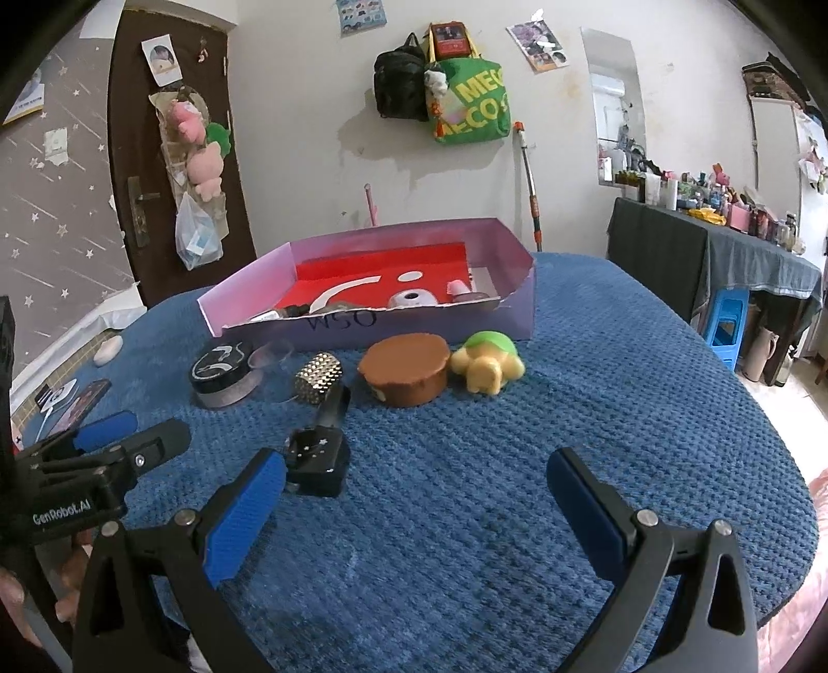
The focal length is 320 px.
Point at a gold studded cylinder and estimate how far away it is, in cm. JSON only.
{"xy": [314, 379], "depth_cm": 20.7}
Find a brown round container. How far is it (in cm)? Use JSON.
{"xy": [403, 370], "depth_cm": 19.8}
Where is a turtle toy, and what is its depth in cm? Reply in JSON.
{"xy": [487, 358], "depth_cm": 18.9}
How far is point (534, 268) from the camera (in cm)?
21.9
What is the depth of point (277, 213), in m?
1.36
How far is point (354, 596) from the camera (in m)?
0.10
